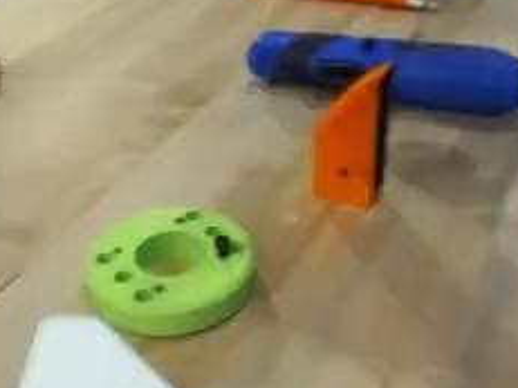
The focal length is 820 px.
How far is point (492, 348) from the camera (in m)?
0.397
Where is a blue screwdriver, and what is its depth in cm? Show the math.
Position in the image: (460, 77)
Opposite edges: (394, 101), (401, 39)
Size in the image = √((401 - 394)² + (101 - 39)²) = 62 px
True size ≈ 4.4 cm
Depth = focal length · true size / size in the image = 820 · 4.4 / 62 = 58.2 cm
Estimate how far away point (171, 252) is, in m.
0.447
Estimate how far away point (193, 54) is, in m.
0.671
